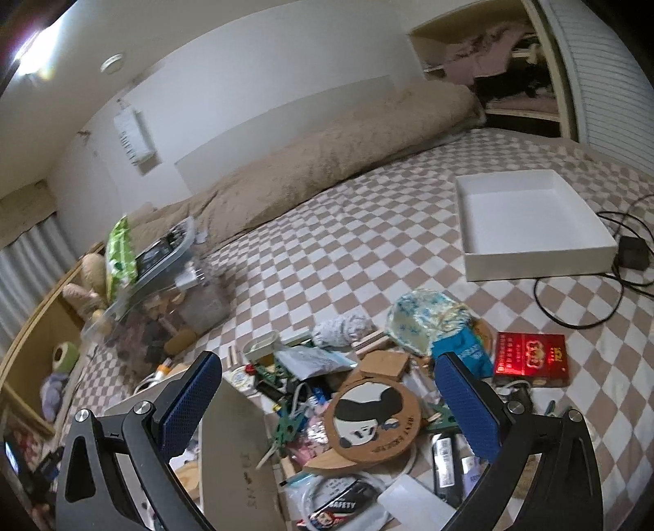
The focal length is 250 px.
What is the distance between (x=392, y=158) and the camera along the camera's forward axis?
85.6 centimetres

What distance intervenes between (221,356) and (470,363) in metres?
0.41

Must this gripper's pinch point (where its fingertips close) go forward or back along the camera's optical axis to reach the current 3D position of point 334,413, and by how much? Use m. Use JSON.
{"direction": "forward", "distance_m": 0.103}

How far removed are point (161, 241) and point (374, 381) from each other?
0.52m

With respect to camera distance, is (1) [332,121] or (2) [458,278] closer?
(2) [458,278]

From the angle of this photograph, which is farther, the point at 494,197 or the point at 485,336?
the point at 494,197

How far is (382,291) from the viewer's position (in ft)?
1.33

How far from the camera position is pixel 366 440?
198 millimetres

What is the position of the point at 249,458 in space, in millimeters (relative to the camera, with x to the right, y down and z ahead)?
(-83, 186, 206)

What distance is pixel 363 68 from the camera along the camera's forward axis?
0.93 m

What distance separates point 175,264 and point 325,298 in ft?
1.02

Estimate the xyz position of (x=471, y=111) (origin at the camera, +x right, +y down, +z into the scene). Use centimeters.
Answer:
(61.1, -73.2, 77.6)

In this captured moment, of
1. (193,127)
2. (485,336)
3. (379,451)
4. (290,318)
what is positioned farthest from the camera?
(193,127)

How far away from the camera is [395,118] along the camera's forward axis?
0.81 metres

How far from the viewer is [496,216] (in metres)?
0.41

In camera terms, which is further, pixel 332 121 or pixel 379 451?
pixel 332 121

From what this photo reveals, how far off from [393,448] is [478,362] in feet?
0.40

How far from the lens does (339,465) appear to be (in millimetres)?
184

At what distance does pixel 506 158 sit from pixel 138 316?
3.559 feet

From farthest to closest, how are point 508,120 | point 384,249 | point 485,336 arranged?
point 508,120 > point 384,249 > point 485,336

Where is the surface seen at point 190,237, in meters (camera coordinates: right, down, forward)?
(-0.275, -0.087, 0.441)

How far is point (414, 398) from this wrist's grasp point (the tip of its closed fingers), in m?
0.15

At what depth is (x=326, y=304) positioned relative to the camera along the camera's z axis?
17.08 inches

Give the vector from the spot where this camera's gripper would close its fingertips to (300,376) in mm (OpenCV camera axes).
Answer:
(-32, 65, 126)

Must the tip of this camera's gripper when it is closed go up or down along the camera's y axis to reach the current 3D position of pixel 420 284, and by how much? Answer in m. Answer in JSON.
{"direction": "up", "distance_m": 0.030}

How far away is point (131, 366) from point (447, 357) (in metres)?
0.68

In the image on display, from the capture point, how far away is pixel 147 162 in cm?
89.9
